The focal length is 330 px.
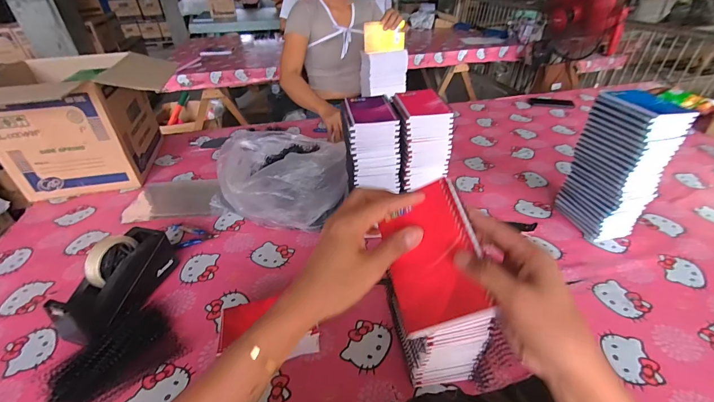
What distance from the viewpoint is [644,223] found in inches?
31.24

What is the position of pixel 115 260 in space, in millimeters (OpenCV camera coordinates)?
(-436, 106, 600)

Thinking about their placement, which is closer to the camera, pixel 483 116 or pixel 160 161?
pixel 160 161

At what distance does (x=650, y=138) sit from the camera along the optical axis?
23.78 inches

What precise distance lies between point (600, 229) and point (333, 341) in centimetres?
62.2

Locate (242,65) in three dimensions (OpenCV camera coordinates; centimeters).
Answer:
(-80.0, -94.7, 233.1)

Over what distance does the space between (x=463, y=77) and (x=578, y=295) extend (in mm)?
2316

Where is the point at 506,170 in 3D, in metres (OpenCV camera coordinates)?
(0.455, -0.093, 1.011)

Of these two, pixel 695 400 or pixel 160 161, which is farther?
pixel 160 161

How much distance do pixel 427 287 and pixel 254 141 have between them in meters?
0.782

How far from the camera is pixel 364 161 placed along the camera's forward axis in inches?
24.97

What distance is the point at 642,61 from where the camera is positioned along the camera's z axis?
1796 mm

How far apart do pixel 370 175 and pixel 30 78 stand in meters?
1.162

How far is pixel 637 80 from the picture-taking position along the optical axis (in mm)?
1777

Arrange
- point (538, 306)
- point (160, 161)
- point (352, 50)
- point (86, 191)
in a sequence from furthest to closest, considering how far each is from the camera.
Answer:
point (352, 50) → point (160, 161) → point (86, 191) → point (538, 306)

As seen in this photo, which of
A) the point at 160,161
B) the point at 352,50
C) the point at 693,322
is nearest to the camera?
the point at 693,322

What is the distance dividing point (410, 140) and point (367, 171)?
10.1 centimetres

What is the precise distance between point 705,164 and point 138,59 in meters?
1.743

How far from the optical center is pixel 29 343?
57.4cm

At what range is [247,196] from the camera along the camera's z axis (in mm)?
731

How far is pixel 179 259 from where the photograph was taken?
724mm

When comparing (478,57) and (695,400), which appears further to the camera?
(478,57)

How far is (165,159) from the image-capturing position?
1120 mm
